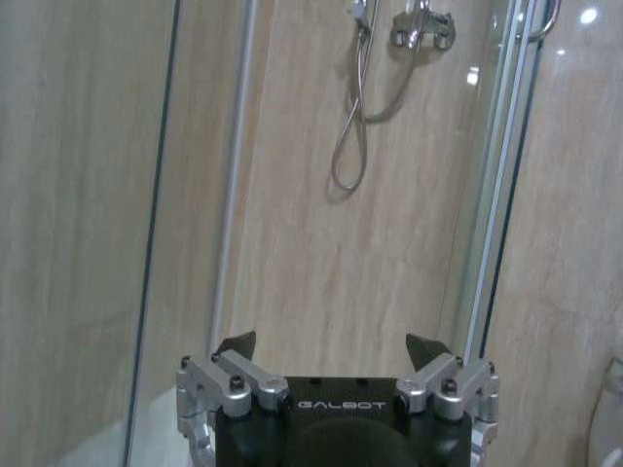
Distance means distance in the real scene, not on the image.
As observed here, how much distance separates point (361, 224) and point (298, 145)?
332mm

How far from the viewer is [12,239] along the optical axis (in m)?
0.571

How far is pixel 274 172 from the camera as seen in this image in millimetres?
1236

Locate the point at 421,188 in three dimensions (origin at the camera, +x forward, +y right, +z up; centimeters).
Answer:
(108.5, 35.2, 12.5)

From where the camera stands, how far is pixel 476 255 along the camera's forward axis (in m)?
0.649

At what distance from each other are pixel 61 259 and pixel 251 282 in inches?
26.21

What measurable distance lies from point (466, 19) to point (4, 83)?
1198mm

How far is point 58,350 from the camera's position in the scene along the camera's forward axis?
2.229 ft

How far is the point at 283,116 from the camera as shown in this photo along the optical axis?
48.42 inches

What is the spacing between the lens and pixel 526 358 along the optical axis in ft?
3.249

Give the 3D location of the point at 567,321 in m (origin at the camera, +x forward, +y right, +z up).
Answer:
(0.962, 0.755, -0.192)

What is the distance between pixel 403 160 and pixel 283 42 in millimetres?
583

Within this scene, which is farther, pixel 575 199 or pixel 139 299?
pixel 575 199

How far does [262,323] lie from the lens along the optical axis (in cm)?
124.3

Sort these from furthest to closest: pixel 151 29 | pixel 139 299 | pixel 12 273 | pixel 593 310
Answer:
pixel 593 310, pixel 139 299, pixel 151 29, pixel 12 273

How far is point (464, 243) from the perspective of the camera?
1040 millimetres

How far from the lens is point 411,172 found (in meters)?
1.095

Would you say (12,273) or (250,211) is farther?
(250,211)

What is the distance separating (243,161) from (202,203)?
23.6 cm

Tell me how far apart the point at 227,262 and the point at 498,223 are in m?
0.912

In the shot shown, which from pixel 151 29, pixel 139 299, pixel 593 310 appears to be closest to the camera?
pixel 151 29

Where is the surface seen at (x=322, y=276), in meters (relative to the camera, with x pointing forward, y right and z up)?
(1.177, 0.018, -0.110)

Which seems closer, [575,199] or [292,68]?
[575,199]
